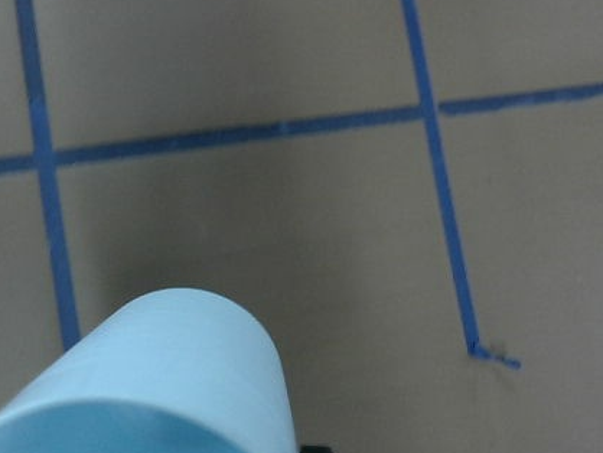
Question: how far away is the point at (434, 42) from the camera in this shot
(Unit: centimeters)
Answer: 45.2 cm

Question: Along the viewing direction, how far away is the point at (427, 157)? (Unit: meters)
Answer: 0.438 m

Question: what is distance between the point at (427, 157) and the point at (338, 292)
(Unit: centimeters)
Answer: 10.7 cm

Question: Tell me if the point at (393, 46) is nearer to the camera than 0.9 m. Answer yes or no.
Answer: Yes

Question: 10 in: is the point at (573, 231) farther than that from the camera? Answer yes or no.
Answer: Yes

